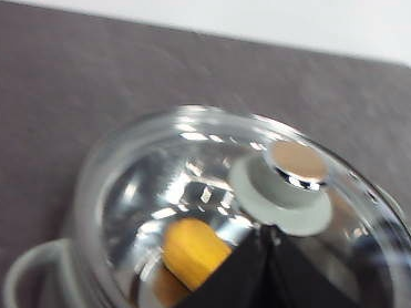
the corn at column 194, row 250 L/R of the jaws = left
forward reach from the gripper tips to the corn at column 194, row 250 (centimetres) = 19.8
